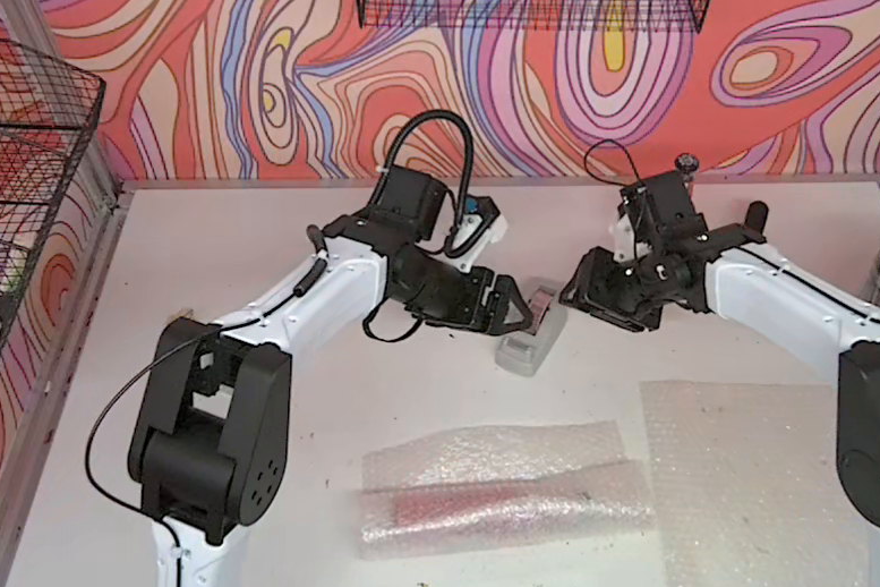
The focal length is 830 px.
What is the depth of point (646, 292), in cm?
84.3
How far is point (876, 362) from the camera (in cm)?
54.7
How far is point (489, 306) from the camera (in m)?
0.864
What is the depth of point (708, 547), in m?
0.886
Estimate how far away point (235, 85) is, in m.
1.143
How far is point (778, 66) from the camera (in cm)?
112.4
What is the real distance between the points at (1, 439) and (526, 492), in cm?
63.5
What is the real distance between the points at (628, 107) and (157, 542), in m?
0.846
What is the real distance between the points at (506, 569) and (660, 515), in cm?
18.0
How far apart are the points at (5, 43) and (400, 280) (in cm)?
47.4
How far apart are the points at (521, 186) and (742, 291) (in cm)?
60.8
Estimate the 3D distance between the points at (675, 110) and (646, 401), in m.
0.429
